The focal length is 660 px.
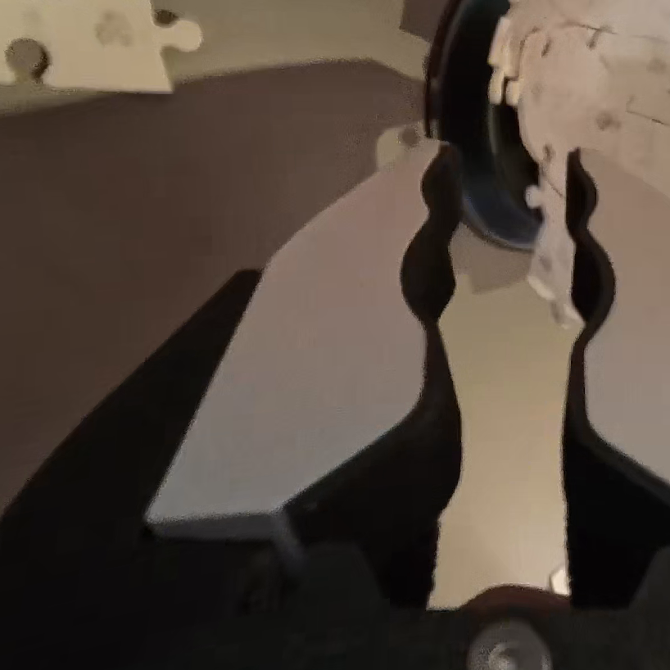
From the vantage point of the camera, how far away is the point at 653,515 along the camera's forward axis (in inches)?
2.56

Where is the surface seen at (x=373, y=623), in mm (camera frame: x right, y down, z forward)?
(4, 22, 57)

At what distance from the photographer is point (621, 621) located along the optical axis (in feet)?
0.172

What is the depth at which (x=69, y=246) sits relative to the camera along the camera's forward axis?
0.132 metres

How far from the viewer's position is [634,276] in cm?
8.5

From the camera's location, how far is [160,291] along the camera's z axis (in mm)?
142

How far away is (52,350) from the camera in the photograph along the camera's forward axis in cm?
13.8

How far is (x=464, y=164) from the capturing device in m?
0.157

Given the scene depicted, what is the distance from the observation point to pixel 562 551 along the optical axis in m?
0.250

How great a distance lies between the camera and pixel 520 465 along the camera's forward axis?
21.9 cm
